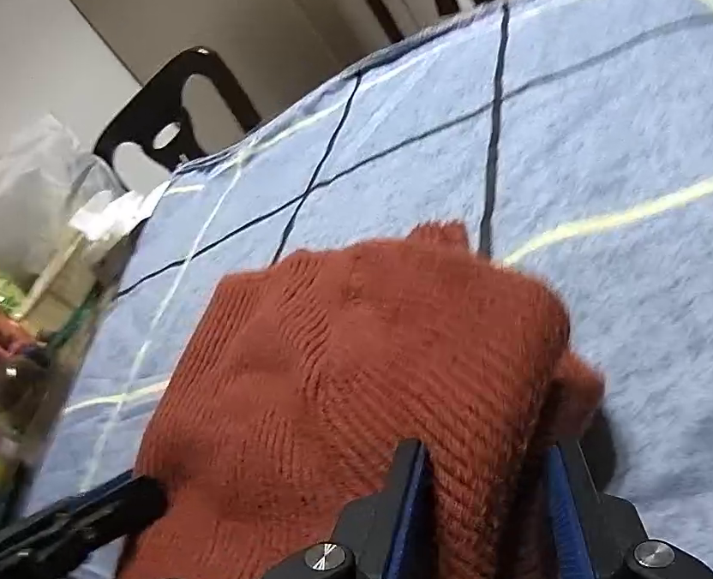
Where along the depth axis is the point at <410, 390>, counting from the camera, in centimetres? It's roughly 14.0 centimetres from the lens.
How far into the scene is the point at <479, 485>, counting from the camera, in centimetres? It's roughly 11.2 centimetres from the lens.
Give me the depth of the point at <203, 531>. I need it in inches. Depth: 6.9 inches.
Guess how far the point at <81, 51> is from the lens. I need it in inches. Its depth is about 51.2 inches.
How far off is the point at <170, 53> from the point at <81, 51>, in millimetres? I'd say 287 millimetres.
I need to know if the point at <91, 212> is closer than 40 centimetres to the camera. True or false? False.
